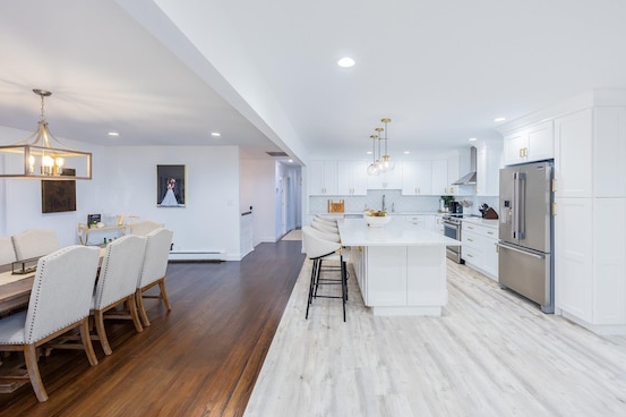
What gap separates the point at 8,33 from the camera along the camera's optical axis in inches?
70.8

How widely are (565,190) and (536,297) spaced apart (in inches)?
51.4

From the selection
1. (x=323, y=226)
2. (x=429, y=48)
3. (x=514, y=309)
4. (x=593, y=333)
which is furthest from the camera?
(x=323, y=226)

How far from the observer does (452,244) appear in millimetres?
3031

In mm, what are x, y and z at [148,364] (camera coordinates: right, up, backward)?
(-1372, -1306, -2565)

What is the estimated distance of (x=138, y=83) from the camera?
8.35 ft

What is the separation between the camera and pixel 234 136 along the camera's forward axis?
490cm

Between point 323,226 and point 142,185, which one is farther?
point 142,185

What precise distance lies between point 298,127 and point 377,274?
242 cm

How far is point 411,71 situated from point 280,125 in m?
1.56

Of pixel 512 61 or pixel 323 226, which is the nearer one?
pixel 512 61

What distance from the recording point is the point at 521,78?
92.1 inches

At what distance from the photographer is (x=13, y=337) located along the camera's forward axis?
213 centimetres

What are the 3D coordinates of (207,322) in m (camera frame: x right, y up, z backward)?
(-1.15, -1.26, -3.32)

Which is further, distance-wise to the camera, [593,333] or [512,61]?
[593,333]

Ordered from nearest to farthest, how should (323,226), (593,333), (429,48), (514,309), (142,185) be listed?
(429,48), (593,333), (514,309), (323,226), (142,185)

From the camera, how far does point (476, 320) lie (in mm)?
3072

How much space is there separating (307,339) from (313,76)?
2409 millimetres

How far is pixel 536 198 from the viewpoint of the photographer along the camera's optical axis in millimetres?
3259

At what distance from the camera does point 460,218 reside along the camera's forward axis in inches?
216

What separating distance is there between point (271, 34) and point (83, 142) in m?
5.50

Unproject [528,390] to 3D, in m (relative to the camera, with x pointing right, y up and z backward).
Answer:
(1.53, -1.28, -1.98)

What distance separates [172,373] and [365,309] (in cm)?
202
